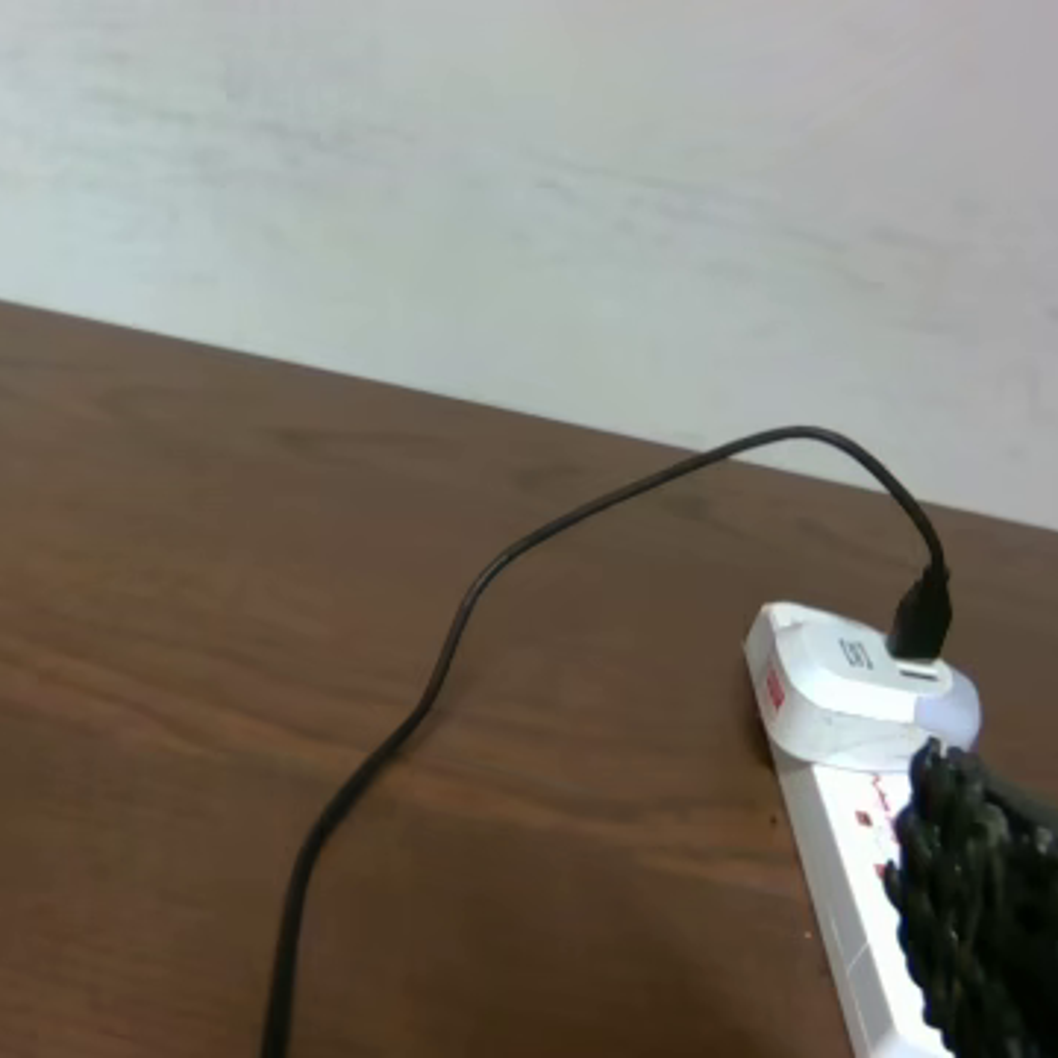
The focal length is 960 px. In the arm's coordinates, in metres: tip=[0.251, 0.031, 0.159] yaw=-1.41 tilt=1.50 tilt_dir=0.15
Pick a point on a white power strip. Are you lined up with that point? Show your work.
White power strip: at (841, 803)
Going straight down, the gripper lands: below the picture
Error right in the picture ≈ 0.169 m
Error up in the picture ≈ 0.171 m
Picture right, in the arm's axes = (cos(yaw), sin(yaw)) = (cos(-1.41), sin(-1.41)) = (0.160, -0.987)
Picture up, in the arm's axes = (-sin(yaw), cos(yaw)) = (0.987, 0.160)
Move = error right × picture right + error up × picture up = 0.169 × (0.160, -0.987) + 0.171 × (0.987, 0.160) = (0.196, -0.139) m
Target = tip + move = (0.251, 0.031) + (0.196, -0.139) = (0.447, -0.108) m
Distance to move = √(0.196² + (-0.139)²) = 0.240 m
Lined up (within 0.02 m)? 0.240 ≥ 0.02, so no
